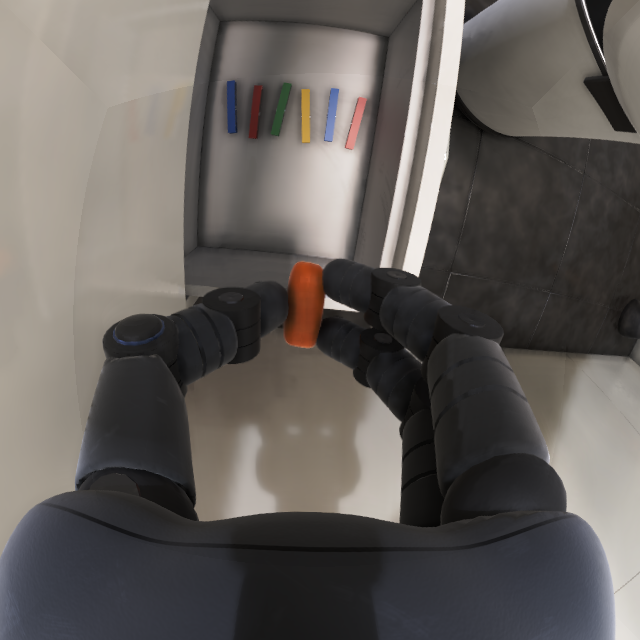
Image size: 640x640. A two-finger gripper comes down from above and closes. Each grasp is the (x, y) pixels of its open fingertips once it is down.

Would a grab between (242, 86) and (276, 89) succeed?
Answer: Yes

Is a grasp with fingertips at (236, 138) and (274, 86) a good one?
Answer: No

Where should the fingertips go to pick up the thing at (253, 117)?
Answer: [[243, 111], [269, 112]]

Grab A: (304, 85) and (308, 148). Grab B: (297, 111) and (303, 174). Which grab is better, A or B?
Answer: A

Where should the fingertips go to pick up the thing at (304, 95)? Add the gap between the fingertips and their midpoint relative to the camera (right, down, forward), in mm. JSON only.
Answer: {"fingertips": [[293, 116], [319, 116]], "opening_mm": 34, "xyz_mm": [-17, -259, 341]}

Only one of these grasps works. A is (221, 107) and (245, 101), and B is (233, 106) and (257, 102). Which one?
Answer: A

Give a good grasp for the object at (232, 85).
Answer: [[221, 108], [245, 105]]

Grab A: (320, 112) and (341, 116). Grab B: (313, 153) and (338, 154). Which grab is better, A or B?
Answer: A

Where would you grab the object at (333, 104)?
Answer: [[318, 113], [344, 116]]

